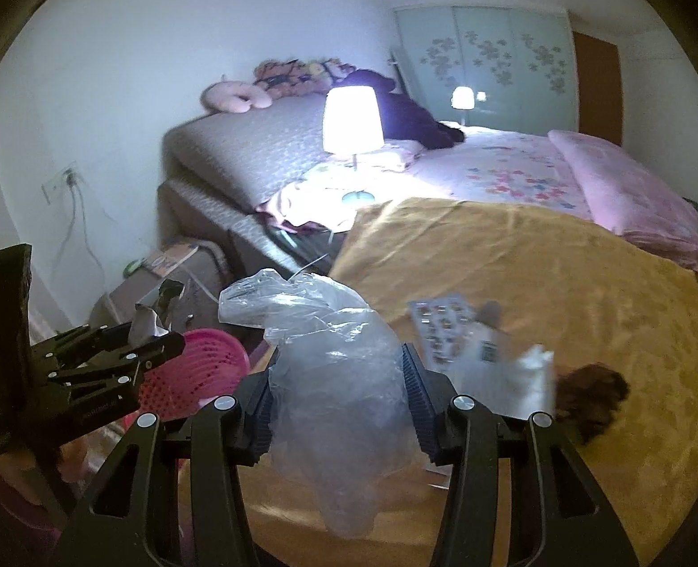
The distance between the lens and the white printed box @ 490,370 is 14.7 cm.
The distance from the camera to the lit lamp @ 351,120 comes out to 64.3 cm.
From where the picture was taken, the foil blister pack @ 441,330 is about 21.9 cm away.
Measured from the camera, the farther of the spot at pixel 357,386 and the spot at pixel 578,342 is the spot at pixel 578,342.
